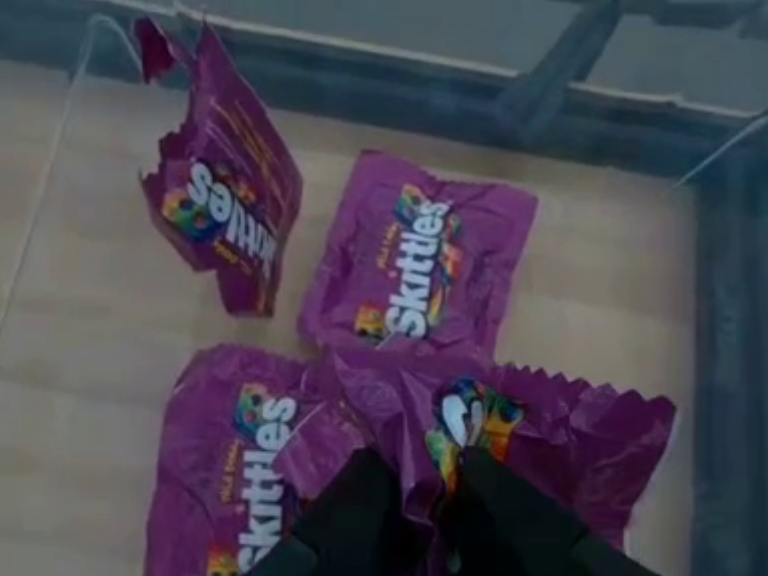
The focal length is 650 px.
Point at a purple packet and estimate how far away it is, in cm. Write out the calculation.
Location: (426, 237)
Endpoints: (327, 239), (507, 294)
Apparent size = sqrt((507 - 327)^2 + (294 - 239)^2) = 188 px
Actual size: about 6.9 cm
Depth = focal length * actual size / apparent size = 650 * 6.9 / 188 = 23.9 cm
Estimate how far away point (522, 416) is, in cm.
11.0
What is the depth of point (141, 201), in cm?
25.4
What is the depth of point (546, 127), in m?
0.255
